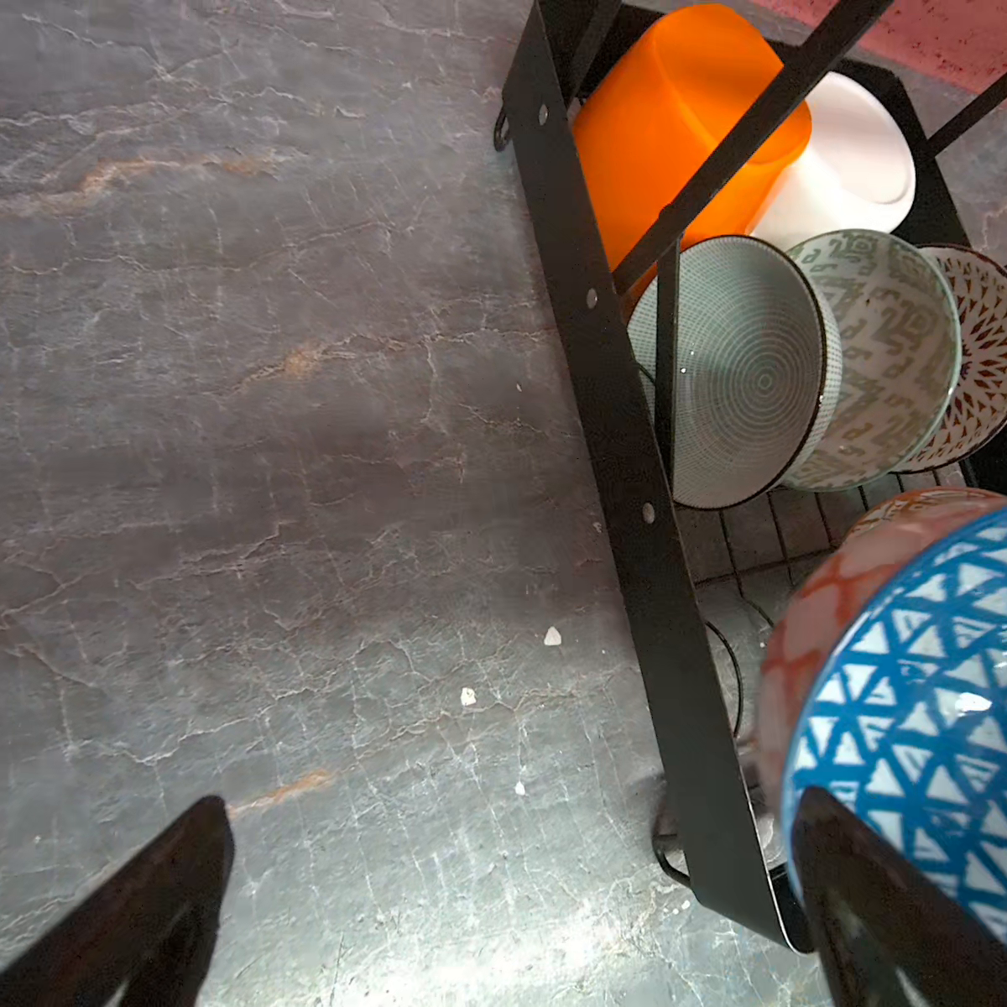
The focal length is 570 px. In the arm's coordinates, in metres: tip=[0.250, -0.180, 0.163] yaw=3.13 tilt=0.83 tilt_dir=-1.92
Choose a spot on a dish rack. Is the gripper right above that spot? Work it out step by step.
Dish rack: pixel (644, 543)
Spot straight below the gripper: (377, 749)
Gap right in the image ≈ 0.099 m
Gap up in the image ≈ 0.076 m
Image right, in the arm's axes = (cos(yaw), sin(yaw)) = (cos(3.13), sin(3.13)) = (-1.000, 0.012)
Image up, in the arm's axes = (-sin(yaw), cos(yaw)) = (-0.012, -1.000)
Move = gap right × image right + gap up × image up = 0.099 × (-1.000, 0.012) + 0.076 × (-0.012, -1.000) = (-0.100, -0.075) m
Target = tip + move = (0.250, -0.180) + (-0.100, -0.075) = (0.150, -0.255) m
Length of the move = √((-0.100)² + (-0.075)²) = 0.125 m
Lined up (within 0.02 m)? 0.125 ≥ 0.02, so no
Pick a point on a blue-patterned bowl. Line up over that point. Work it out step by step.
Blue-patterned bowl: pixel (952, 732)
Spot straight below the gripper: (377, 749)
Gap right in the image ≈ 0.141 m
Gap up in the image ≈ 0.009 m
Image right, in the arm's axes = (cos(yaw), sin(yaw)) = (cos(3.13), sin(3.13)) = (-1.000, 0.012)
Image up, in the arm's axes = (-sin(yaw), cos(yaw)) = (-0.012, -1.000)
Move = gap right × image right + gap up × image up = 0.141 × (-1.000, 0.012) + 0.009 × (-0.012, -1.000) = (-0.141, -0.007) m
Target = tip + move = (0.250, -0.180) + (-0.141, -0.007) = (0.109, -0.187) m
Length of the move = √((-0.141)² + (-0.007)²) = 0.141 m
Lined up already (within 0.02 m)? 0.141 ≥ 0.02, so no
